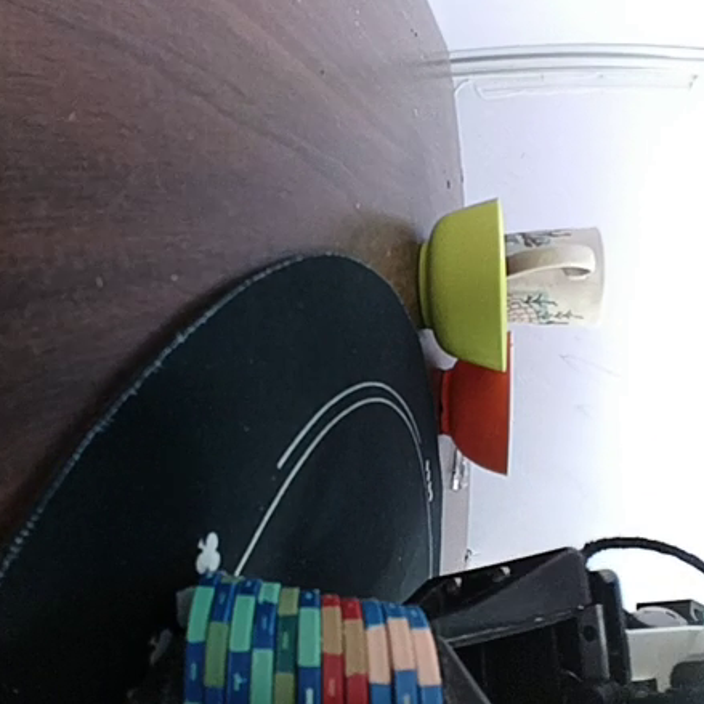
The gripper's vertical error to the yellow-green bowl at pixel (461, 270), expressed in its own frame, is 1 inch up.
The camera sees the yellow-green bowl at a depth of 12 inches.
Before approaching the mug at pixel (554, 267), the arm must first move 7 inches to the right and 0 inches up.
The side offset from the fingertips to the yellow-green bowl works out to 3 inches to the right.
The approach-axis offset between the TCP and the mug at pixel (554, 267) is 12 inches.
